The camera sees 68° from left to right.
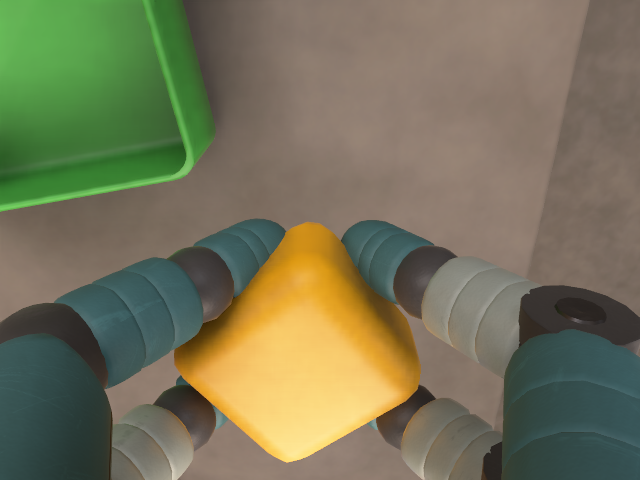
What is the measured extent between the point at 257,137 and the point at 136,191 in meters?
0.068

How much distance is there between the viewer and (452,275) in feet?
0.292

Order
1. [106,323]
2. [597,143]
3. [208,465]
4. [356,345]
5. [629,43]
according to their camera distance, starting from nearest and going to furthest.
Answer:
[106,323] → [356,345] → [208,465] → [629,43] → [597,143]

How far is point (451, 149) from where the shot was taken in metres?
0.236

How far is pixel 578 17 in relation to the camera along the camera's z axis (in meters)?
0.213

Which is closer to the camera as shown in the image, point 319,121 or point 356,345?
point 356,345

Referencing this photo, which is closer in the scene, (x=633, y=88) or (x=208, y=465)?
(x=208, y=465)

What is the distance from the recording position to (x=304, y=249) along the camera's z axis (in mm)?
98

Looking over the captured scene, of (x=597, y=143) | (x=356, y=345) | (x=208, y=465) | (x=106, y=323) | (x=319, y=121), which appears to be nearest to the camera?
(x=106, y=323)

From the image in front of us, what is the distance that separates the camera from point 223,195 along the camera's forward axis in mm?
241

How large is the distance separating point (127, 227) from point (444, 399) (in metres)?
0.192

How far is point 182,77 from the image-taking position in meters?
0.179

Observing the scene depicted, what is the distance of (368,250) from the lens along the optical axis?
0.106m

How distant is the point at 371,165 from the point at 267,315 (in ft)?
0.511

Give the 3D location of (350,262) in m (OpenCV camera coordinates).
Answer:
(0.007, 0.005, 0.108)

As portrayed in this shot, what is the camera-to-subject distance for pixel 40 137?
22.3cm

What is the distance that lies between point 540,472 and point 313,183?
199mm

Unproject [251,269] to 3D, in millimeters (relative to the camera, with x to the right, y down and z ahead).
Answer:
(-15, 6, 100)

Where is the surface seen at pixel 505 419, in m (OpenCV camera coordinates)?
(0.025, 0.025, 0.065)

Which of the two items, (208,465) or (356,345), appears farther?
(208,465)

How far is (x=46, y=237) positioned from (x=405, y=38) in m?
0.205

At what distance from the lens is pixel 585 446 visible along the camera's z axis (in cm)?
5.0

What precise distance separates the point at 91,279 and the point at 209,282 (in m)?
0.195
